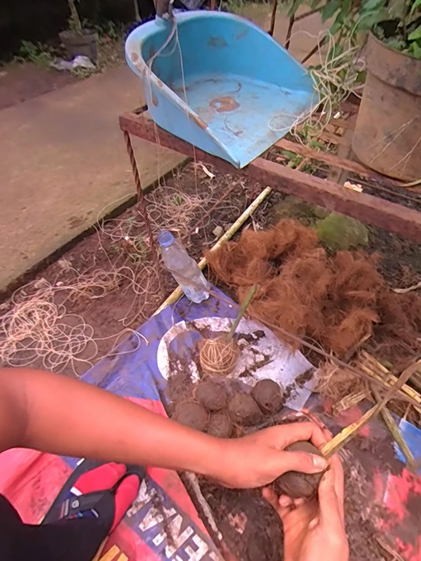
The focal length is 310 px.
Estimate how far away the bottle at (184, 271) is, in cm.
75.1
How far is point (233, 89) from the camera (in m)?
0.394
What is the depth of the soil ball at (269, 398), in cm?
66.0
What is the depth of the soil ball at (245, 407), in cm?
64.3
